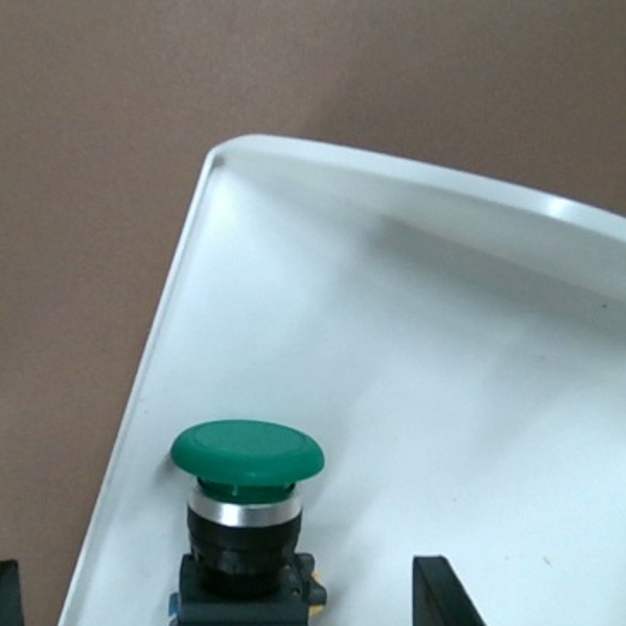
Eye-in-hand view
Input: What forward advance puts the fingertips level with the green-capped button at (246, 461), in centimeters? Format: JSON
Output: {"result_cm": 2.3}
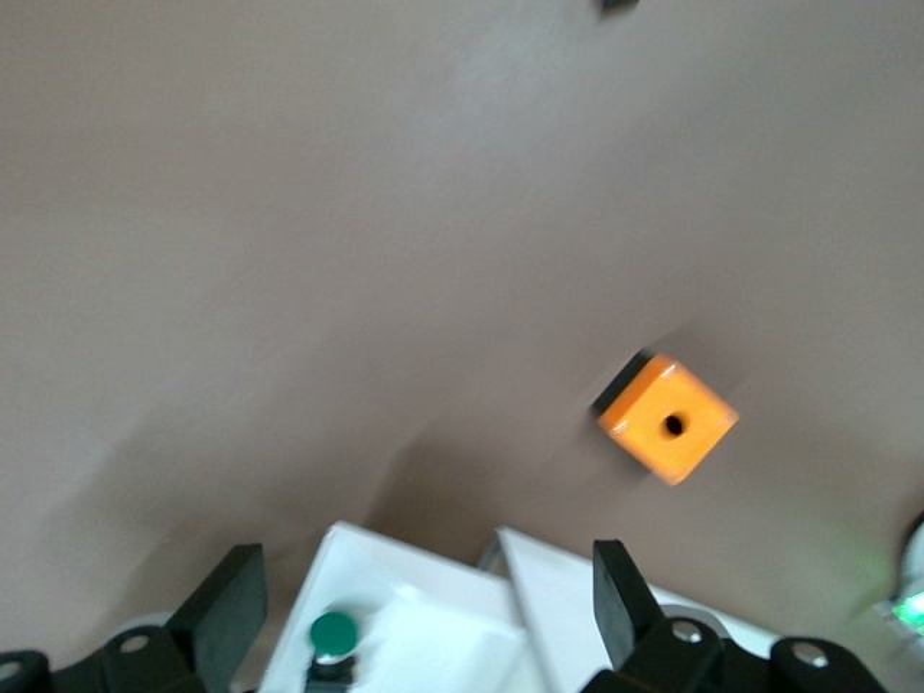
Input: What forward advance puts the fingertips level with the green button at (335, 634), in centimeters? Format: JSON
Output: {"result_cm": 24.6}
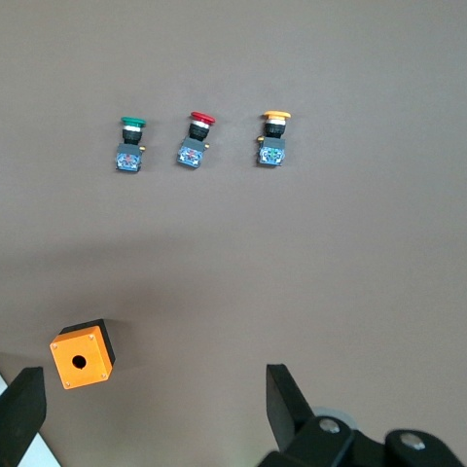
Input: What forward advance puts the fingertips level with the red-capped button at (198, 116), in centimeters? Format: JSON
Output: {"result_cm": 40.4}
